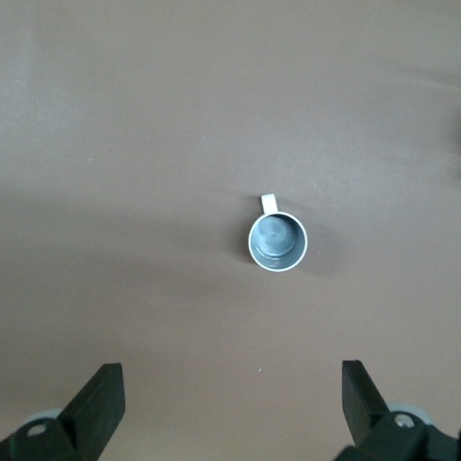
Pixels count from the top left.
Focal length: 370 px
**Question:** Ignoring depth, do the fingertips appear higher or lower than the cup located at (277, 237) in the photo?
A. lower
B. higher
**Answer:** A

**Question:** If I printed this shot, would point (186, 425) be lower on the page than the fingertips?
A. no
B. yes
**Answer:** B

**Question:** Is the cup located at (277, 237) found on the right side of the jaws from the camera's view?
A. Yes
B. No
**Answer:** A

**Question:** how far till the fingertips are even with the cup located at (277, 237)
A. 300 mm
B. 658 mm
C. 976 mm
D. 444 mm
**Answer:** D

